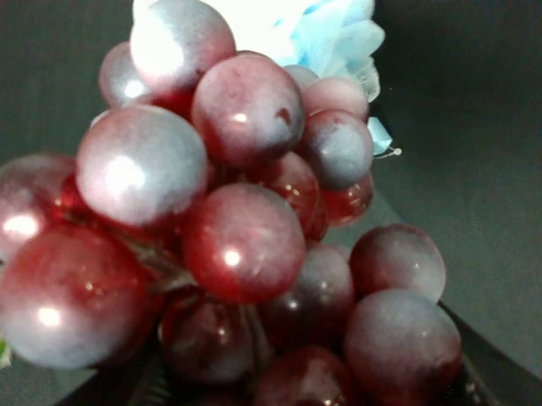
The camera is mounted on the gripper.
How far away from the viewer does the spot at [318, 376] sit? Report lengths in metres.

About 0.090 m.

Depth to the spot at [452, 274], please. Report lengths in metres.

About 0.358 m.

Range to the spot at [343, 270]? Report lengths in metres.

About 0.096 m.

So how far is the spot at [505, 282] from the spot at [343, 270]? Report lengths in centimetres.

About 30.0 cm.

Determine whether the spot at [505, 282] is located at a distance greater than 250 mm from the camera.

Yes.

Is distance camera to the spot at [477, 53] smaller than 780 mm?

Yes.

